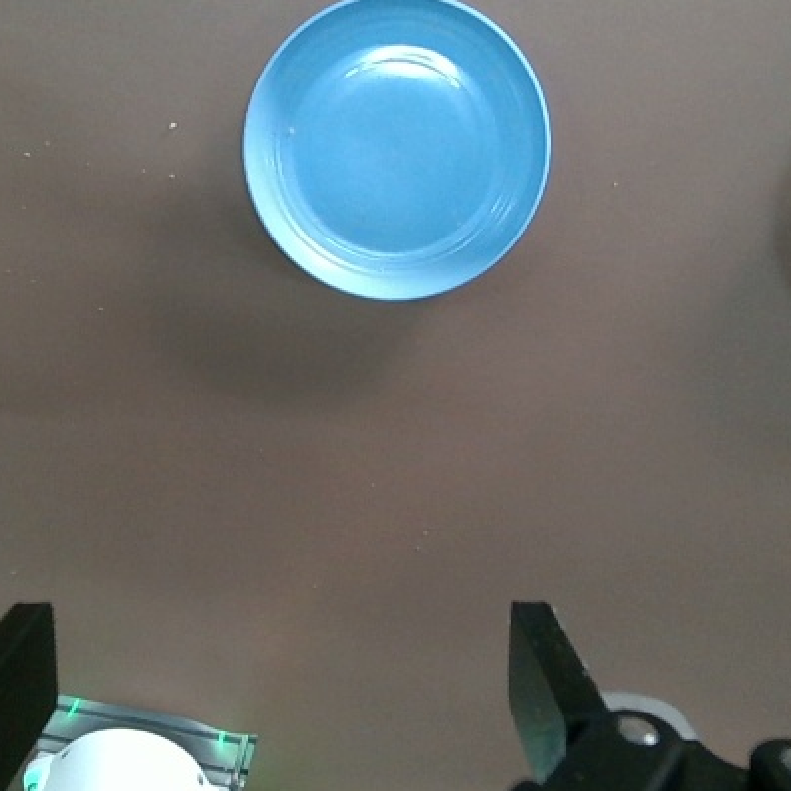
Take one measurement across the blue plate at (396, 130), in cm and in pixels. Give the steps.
Actual size ≈ 19.6 cm
Opposite edges: (245, 145), (549, 145)
Apparent size = 549 − 245 = 304 px
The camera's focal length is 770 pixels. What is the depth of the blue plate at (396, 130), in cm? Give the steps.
Distance = focal length × actual size / apparent size = 770 × 19.6 / 304 = 49.6 cm
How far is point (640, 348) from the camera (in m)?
0.57
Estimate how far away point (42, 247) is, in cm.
54.8
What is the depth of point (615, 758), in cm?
9.8
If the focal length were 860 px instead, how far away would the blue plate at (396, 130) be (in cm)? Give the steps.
Distance = focal length × actual size / apparent size = 860 × 19.6 / 304 = 55.4 cm
